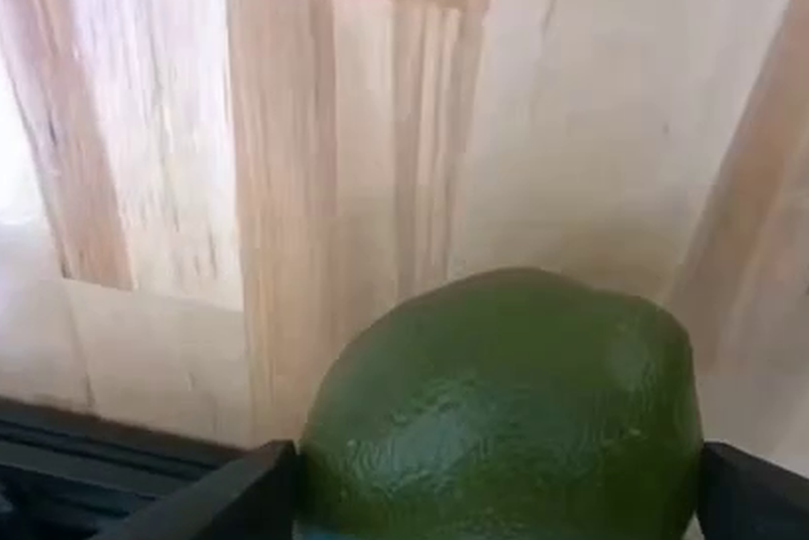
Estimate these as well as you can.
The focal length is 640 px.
sideways offset the lime seen at x=498, y=465 vs gripper
Report lengths in cm.
0.2 centimetres to the left
Depth of the lime seen at x=498, y=465 from the viewer (cm)?
Approx. 8.6 centimetres
